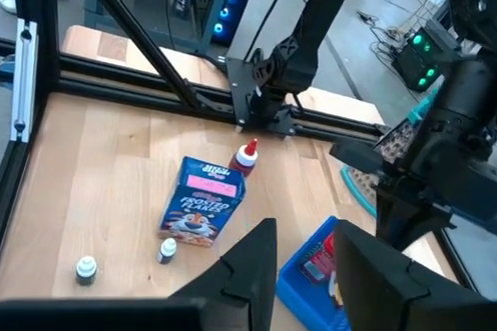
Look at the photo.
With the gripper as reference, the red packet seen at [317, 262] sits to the right.
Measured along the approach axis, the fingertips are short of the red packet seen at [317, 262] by 0.289 meters.
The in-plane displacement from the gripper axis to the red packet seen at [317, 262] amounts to 0.043 meters right and 0.213 meters down.
